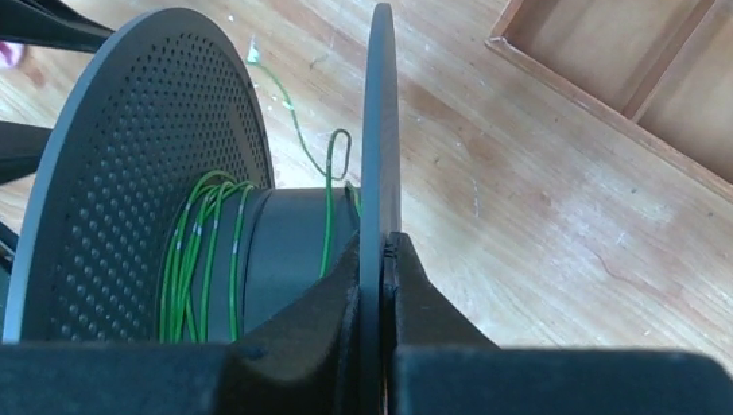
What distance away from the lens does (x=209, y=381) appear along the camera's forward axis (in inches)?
1.33

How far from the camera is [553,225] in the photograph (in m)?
0.356

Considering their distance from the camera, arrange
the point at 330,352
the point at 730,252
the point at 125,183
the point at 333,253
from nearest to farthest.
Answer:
the point at 330,352
the point at 125,183
the point at 333,253
the point at 730,252

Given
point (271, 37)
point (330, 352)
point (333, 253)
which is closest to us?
point (330, 352)

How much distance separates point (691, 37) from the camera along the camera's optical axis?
0.899 feet

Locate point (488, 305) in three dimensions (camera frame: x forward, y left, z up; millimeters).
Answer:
(377, -80, -63)

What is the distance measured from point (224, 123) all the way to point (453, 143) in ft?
0.647

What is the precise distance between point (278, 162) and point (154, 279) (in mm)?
245

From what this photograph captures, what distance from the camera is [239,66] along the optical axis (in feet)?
0.672

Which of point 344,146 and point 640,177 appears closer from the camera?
point 640,177

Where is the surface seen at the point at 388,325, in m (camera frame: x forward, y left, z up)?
(0.088, -0.004, -0.018)

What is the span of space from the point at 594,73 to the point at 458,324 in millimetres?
287

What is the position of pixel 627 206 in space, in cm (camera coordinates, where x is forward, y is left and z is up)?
(34.2, -15.9, 0.0)

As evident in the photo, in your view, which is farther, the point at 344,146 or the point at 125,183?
the point at 344,146

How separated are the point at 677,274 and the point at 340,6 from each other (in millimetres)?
268

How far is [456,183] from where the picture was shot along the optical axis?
36.8cm

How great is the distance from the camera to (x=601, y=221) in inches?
13.69

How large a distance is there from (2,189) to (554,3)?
42.5cm

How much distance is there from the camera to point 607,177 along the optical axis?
34.2 centimetres

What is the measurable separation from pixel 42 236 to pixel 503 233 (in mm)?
292

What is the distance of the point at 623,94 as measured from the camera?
1.073 ft

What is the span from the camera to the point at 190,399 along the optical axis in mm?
33
